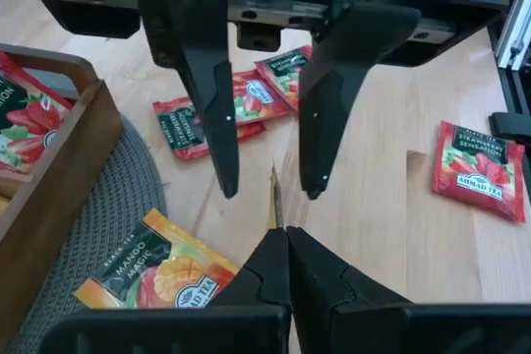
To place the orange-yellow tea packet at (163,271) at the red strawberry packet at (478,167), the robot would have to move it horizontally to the right in the image.
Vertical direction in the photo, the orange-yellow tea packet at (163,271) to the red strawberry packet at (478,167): up.
